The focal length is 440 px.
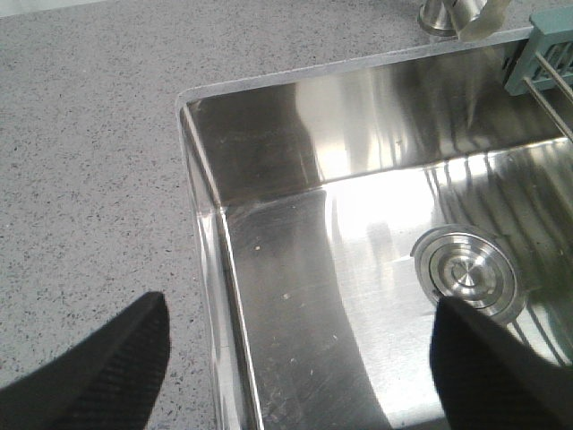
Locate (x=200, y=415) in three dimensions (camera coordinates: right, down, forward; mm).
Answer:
(-47, 136, 281)

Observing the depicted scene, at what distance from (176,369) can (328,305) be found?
0.836ft

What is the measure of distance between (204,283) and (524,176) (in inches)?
19.12

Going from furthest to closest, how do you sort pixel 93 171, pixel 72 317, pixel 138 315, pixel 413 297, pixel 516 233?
pixel 516 233, pixel 413 297, pixel 93 171, pixel 72 317, pixel 138 315

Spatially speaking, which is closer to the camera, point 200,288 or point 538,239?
point 200,288

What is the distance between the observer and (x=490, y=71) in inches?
19.70

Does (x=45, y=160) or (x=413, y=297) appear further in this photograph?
(x=413, y=297)

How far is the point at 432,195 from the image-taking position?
0.591m

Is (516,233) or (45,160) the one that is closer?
(45,160)

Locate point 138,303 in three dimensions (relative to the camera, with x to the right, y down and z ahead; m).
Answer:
(-0.032, 0.025, 0.104)

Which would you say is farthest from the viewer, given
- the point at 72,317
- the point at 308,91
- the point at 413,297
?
the point at 413,297

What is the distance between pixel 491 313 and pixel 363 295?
0.474 feet

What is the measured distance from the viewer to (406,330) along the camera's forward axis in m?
0.500

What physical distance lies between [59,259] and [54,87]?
0.192 m

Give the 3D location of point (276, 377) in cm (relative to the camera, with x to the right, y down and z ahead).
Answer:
(0.1, 19.2, 47.7)

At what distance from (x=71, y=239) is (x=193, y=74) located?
19.8 centimetres

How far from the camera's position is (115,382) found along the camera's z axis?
0.282 feet

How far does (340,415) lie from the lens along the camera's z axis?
45.7 centimetres

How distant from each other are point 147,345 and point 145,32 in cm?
44.6

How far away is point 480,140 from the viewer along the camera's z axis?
0.599m

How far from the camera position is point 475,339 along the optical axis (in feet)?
0.303

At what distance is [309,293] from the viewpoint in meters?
0.524

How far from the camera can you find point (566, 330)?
1.628ft
